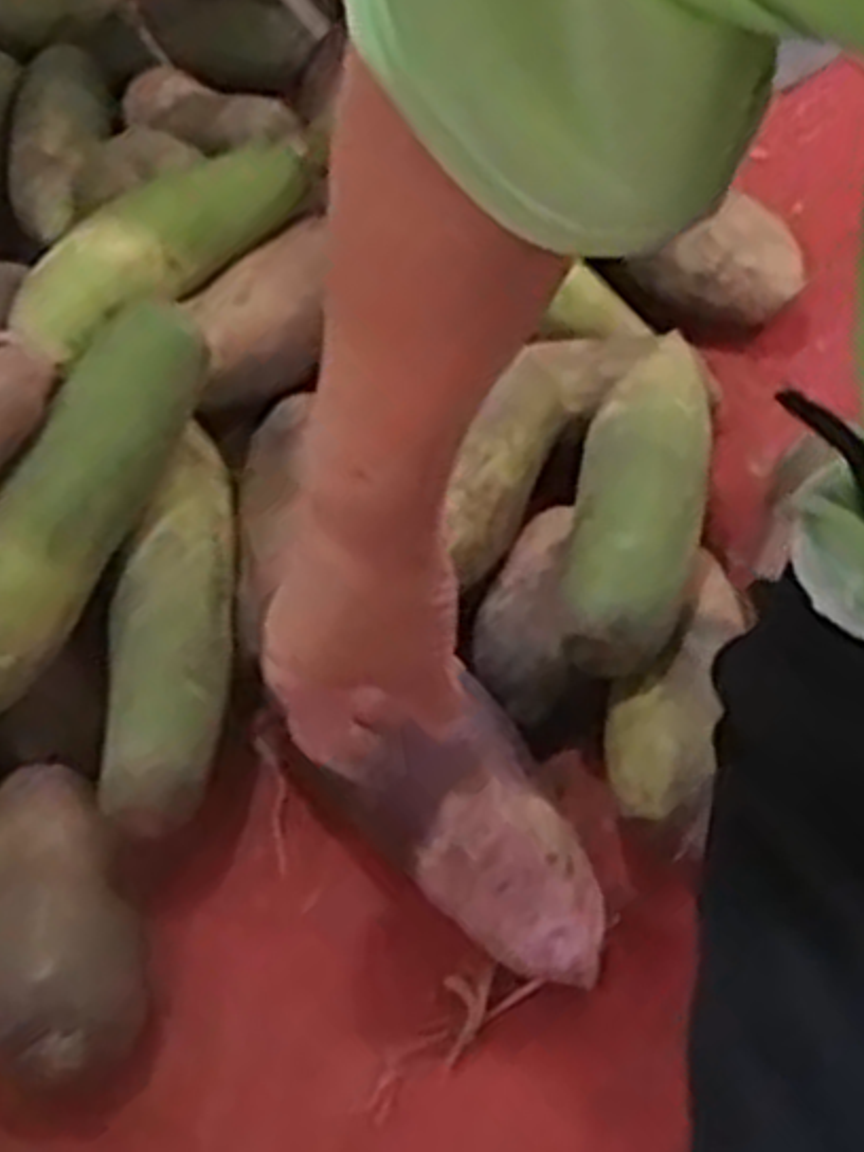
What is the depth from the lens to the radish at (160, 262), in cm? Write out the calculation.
Edges: (7, 331), (311, 157)
True span parallel to the image plane ≈ 16.7 cm
Span in the image = √((311 - 7)² + (331 - 157)²) = 350 px
Focal length ≈ 1550 px
Depth = focal length × true span / span in the image = 1550 × 16.7 / 350 = 74.0 cm
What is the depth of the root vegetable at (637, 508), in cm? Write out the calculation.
Edges: (672, 335), (608, 681)
True span parallel to the image plane ≈ 16.2 cm
Span in the image = √((672 - 608)² + (681 - 335)²) = 352 px
Depth = focal length × true span / span in the image = 1550 × 16.2 / 352 = 71.3 cm
